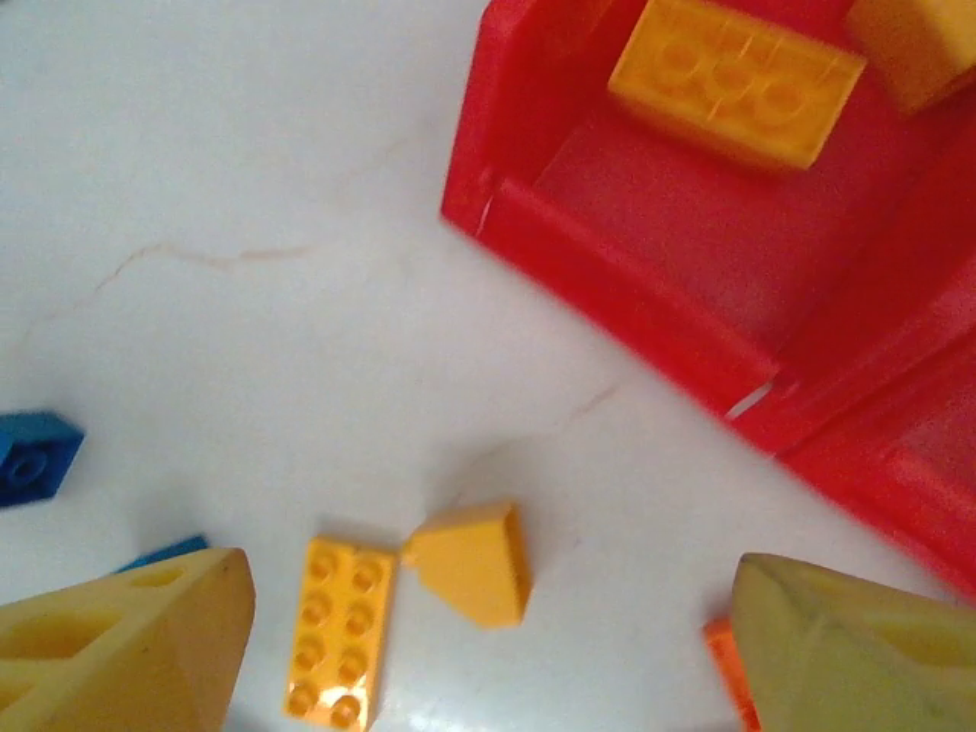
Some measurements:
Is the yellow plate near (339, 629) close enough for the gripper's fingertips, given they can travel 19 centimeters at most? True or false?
true
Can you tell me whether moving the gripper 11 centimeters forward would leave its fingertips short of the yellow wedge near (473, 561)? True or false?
false
